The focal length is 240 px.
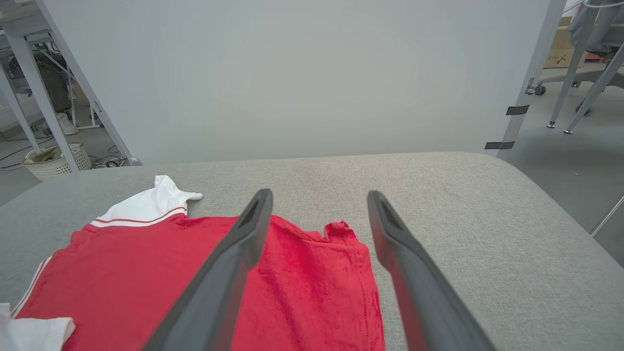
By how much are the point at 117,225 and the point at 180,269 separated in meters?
0.159

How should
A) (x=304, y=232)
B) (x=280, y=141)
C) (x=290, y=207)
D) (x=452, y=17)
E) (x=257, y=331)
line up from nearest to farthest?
(x=257, y=331)
(x=304, y=232)
(x=290, y=207)
(x=452, y=17)
(x=280, y=141)

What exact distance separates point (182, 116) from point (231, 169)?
0.378 m

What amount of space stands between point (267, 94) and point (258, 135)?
0.133 metres

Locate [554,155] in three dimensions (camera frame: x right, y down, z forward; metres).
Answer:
(1.102, -0.087, 1.034)

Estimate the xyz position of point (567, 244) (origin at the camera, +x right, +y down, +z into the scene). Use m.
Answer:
(0.313, 0.085, 0.276)

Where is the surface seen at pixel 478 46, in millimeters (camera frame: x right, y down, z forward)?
(352, -269, 486)

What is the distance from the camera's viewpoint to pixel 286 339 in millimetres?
217

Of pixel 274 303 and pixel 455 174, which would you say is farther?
pixel 455 174

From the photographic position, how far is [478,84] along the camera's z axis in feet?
1.740

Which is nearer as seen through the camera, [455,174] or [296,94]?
[455,174]

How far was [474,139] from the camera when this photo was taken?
1.991 feet

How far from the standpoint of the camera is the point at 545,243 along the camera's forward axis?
0.913 feet

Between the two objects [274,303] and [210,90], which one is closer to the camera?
[274,303]

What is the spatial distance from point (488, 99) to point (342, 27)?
376mm

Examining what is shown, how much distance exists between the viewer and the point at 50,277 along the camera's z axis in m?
0.298

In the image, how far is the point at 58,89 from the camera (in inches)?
70.14

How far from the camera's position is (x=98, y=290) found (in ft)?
0.899

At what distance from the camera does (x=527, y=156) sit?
1.058 metres

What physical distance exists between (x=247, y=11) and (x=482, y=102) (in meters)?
0.582

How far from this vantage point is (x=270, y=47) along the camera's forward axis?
0.566 metres

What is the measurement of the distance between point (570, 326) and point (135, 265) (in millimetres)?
470

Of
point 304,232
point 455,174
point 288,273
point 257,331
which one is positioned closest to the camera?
point 257,331
